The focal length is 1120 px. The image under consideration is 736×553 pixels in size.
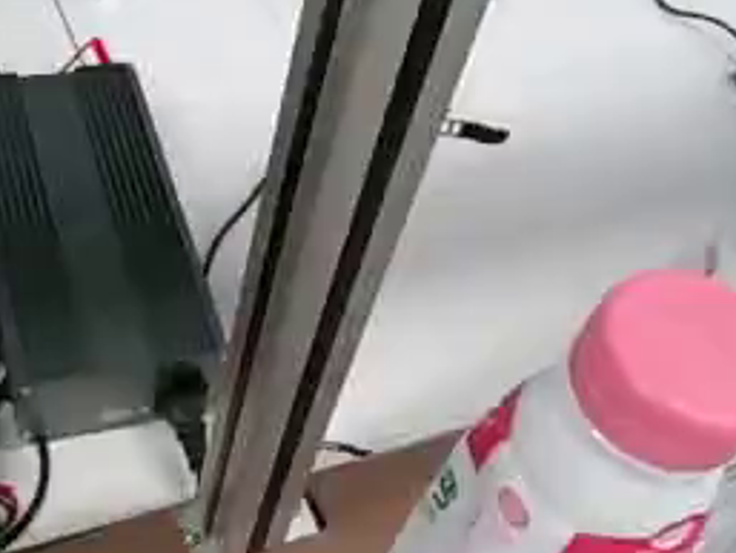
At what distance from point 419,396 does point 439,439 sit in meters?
0.033

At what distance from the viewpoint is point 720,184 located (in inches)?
34.70

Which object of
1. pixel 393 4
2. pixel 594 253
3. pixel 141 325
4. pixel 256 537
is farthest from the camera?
pixel 594 253

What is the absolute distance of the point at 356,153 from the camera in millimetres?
366

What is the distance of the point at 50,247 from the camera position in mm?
639

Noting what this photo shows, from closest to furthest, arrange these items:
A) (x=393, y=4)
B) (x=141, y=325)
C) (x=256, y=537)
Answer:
(x=393, y=4)
(x=256, y=537)
(x=141, y=325)

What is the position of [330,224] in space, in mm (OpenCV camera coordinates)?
(-14, -17, 389)

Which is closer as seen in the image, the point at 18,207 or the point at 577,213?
the point at 18,207

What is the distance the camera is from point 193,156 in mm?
783

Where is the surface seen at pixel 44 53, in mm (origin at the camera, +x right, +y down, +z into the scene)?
(-240, -165, 817)

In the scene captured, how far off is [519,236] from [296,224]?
1.393ft

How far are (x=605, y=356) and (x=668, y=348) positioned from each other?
1.3 cm

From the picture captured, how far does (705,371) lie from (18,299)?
0.466 meters

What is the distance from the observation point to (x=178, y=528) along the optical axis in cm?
59.3

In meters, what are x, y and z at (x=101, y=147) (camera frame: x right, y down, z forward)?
(-0.169, -0.081, 0.700)

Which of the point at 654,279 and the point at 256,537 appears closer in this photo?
the point at 654,279

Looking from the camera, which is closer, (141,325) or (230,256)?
(141,325)

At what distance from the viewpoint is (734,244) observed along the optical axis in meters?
0.315

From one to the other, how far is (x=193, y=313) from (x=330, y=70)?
30.2 cm

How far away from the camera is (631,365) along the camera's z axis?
22.6 centimetres

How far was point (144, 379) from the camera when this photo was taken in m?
0.608

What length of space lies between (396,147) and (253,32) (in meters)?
0.539

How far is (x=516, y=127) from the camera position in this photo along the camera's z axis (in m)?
0.875
